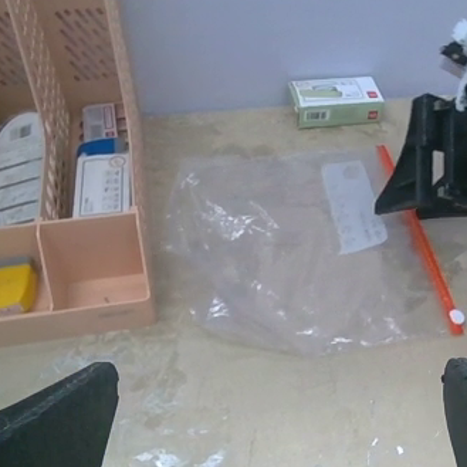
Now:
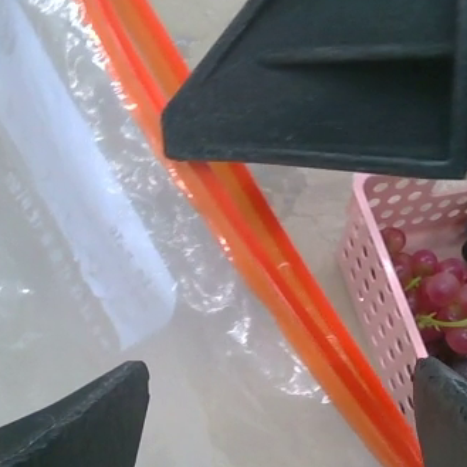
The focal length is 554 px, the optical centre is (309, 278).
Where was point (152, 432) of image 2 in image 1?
[356, 408]
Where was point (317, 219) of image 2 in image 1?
out of view
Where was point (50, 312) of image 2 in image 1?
[296, 329]
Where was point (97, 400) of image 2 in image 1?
on the gripper
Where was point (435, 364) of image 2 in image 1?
on the gripper
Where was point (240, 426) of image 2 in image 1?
[412, 414]
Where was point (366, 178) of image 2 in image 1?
out of view
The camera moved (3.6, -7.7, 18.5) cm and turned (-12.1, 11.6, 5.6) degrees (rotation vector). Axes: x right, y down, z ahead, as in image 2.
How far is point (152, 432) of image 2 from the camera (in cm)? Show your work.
Same point in image 1: (356, 408)
Lens distortion: small
With the camera's turn undone = (356, 408) rotated by (12.1, -11.6, -5.6) degrees = (250, 289)
Shift in y = 289 - 432 = -143 px
Pixels from centre = 289 - 278 = 11 px
Depth = (focal length × move down - pixels from centre × move ahead) / shift = (554 × (-7.7) - 11 × 18.5) / (-143) = (-4265.8 - 203.5) / (-143) = -4469.3 / (-143) = 31.3 cm
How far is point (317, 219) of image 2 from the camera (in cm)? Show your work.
Same point in image 1: out of view, so can't triangulate
Depth by eye ≈ 39.4 cm
